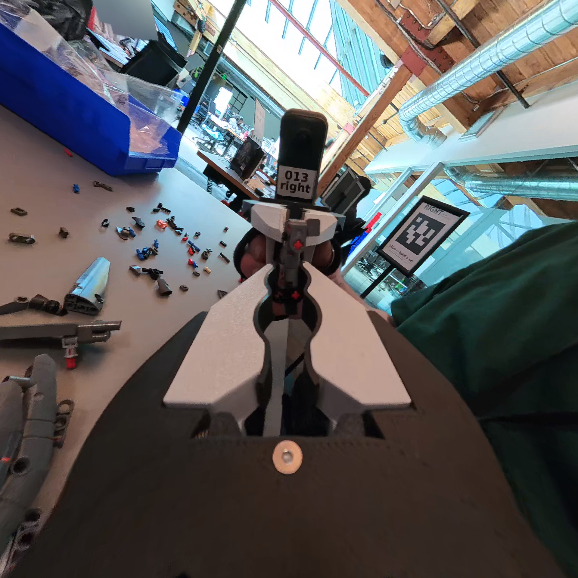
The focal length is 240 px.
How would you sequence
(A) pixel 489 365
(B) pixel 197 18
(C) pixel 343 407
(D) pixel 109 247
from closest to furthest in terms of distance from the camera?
(C) pixel 343 407, (A) pixel 489 365, (D) pixel 109 247, (B) pixel 197 18

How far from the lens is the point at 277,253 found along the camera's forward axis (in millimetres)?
169

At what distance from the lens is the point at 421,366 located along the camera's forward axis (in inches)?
2.85

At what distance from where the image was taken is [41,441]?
4.54 inches

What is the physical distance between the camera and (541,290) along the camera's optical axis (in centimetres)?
23.5

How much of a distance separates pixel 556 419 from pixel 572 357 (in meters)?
0.051

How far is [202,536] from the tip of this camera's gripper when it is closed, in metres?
0.126

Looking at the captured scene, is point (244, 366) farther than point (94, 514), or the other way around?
point (244, 366)

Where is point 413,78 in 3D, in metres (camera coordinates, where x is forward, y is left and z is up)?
(3.389, -1.735, 2.943)

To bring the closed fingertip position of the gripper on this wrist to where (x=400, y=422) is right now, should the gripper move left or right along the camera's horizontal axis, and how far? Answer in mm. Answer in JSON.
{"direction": "right", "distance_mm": 27}

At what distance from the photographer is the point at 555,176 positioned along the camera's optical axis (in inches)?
105.95

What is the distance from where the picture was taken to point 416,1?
116.11 inches

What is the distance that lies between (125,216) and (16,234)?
0.503ft

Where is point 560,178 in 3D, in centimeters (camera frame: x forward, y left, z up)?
(262.1, -293.7, 119.6)

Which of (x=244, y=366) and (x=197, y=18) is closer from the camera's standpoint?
(x=244, y=366)

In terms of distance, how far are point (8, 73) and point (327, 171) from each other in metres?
4.032

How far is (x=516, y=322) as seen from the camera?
0.231m

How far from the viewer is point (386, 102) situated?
3.401 metres

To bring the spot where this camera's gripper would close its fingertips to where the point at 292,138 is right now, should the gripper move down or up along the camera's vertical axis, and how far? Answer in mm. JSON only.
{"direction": "up", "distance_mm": 128}

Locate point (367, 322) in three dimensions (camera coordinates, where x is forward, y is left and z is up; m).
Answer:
(0.089, -0.029, -0.012)

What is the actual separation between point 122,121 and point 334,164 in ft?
12.796

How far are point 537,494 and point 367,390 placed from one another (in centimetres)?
20.2

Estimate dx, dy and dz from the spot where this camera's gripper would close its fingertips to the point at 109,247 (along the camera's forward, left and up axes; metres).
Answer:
(0.131, 0.210, 0.033)

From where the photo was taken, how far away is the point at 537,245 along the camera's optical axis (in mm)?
283

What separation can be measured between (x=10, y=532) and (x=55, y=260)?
0.684 feet

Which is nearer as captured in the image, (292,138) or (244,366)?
(244,366)

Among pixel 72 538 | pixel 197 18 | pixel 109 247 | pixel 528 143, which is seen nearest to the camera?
pixel 72 538
